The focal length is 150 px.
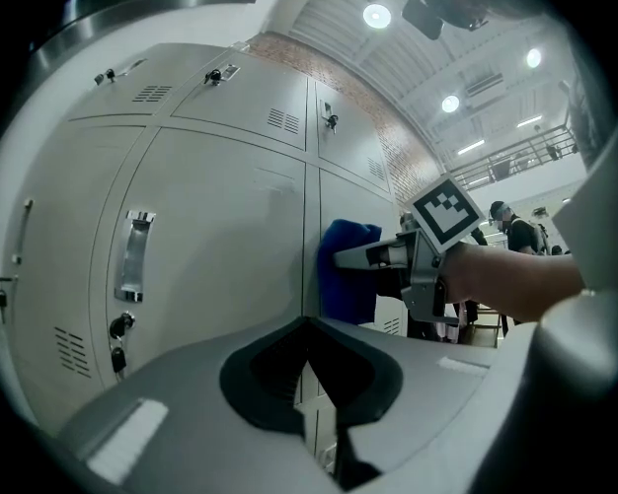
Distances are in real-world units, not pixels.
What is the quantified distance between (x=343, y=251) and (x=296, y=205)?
0.342 ft

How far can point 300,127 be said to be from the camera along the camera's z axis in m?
0.28

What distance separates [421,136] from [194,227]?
5981 millimetres

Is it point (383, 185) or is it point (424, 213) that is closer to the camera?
point (424, 213)

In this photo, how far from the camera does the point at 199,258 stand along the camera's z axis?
153 mm

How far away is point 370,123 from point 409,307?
26.71 inches

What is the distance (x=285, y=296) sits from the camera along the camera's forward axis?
19.9 centimetres

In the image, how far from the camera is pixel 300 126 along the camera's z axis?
277mm

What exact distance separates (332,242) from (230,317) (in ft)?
0.55

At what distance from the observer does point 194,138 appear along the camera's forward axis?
0.541 feet

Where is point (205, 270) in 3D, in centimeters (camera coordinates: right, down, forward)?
(-12.2, 2.8, 15.5)

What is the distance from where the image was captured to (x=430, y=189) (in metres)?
0.12

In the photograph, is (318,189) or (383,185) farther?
(383,185)

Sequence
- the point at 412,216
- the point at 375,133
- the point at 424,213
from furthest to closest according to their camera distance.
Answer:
1. the point at 375,133
2. the point at 412,216
3. the point at 424,213

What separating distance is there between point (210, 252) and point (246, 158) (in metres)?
0.15

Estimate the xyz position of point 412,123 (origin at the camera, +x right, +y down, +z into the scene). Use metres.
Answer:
(3.111, -3.728, 3.182)

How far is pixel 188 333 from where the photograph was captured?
0.13m

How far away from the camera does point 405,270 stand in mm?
159

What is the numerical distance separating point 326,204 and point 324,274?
0.13m

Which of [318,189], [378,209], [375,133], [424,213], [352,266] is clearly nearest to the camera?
[424,213]

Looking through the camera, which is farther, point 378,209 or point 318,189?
point 378,209

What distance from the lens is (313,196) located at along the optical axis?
0.835 ft

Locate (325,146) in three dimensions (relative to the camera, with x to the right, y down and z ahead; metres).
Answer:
(0.037, -0.230, 0.301)
